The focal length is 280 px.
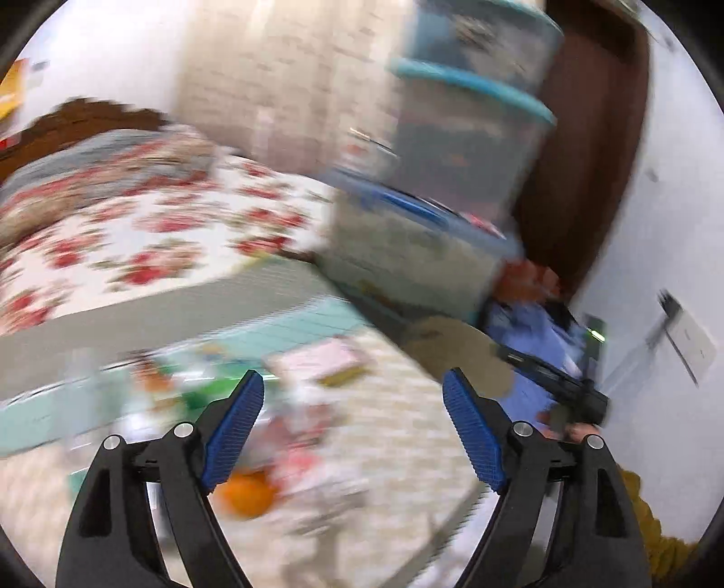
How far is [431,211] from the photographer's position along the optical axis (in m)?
0.49

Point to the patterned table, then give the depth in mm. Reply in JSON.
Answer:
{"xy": [407, 434], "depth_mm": 299}

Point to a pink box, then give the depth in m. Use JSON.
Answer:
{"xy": [324, 362], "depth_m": 0.336}

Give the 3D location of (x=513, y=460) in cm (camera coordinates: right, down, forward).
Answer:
(4.8, 4.7, 6.4)

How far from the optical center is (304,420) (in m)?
0.25

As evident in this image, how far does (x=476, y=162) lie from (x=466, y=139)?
51mm

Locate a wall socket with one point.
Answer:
(688, 339)

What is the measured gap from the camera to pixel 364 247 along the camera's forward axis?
0.62 metres

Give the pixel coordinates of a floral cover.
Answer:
(113, 235)

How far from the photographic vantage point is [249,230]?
788mm

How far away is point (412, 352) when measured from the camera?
1.481ft

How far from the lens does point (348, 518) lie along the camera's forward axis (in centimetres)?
20.3

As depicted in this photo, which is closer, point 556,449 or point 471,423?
point 556,449

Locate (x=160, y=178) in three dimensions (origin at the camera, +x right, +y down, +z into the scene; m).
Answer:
(-0.967, -0.625, 1.023)

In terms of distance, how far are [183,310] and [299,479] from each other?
309 mm

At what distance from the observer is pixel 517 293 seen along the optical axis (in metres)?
1.10

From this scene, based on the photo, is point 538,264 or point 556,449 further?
point 538,264

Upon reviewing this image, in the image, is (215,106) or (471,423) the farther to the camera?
(215,106)

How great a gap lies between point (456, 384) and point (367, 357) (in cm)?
29.2

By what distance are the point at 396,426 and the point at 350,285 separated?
442mm

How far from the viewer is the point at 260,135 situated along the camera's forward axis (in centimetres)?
133.5
